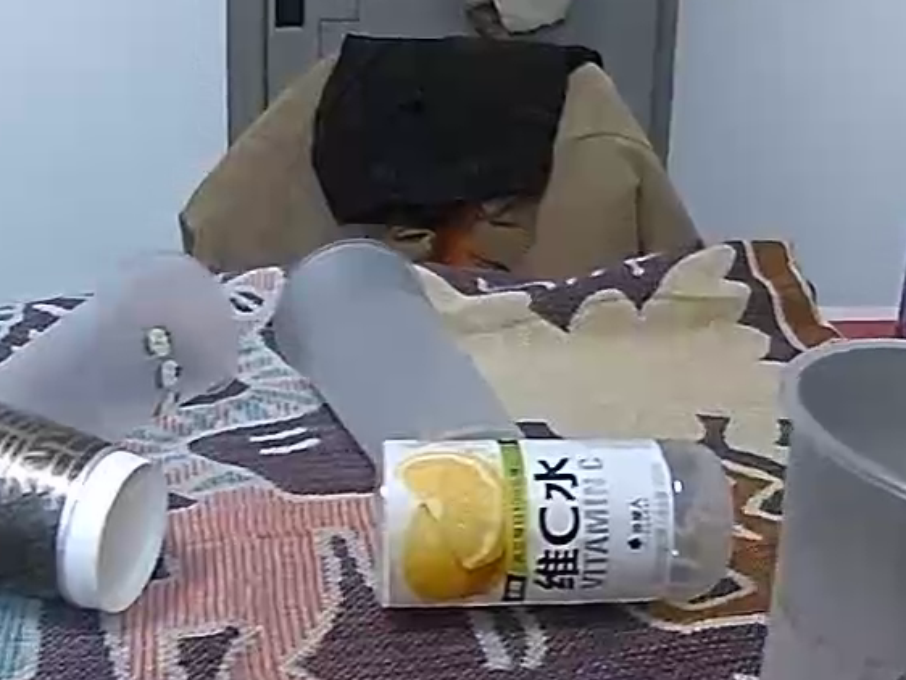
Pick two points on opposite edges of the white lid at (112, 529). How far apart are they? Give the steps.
Real size ≈ 5.9 cm
Edges: (92, 607), (132, 452)
Apparent size = √((132 - 92)² + (607 - 452)²) = 160 px
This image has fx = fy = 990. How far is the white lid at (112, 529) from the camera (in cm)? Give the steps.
Depth = focal length · real size / apparent size = 990 · 5.9 / 160 = 36.5 cm
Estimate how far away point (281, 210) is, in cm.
111.9
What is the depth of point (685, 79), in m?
1.866
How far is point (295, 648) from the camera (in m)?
0.355
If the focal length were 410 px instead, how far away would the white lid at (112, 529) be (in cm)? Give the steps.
Depth = focal length · real size / apparent size = 410 · 5.9 / 160 = 15.1 cm
